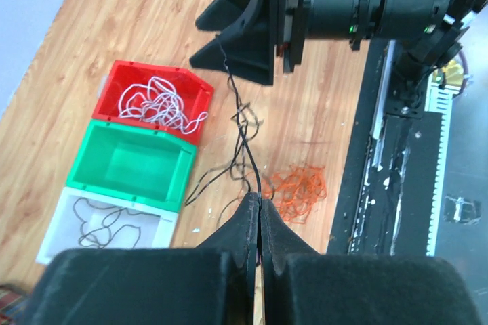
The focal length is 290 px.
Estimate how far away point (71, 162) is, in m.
0.57
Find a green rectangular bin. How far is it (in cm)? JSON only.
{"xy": [132, 165], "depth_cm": 55.3}
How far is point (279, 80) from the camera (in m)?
0.58
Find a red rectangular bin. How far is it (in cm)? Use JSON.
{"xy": [129, 72], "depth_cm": 53.9}
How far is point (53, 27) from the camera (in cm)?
65.9
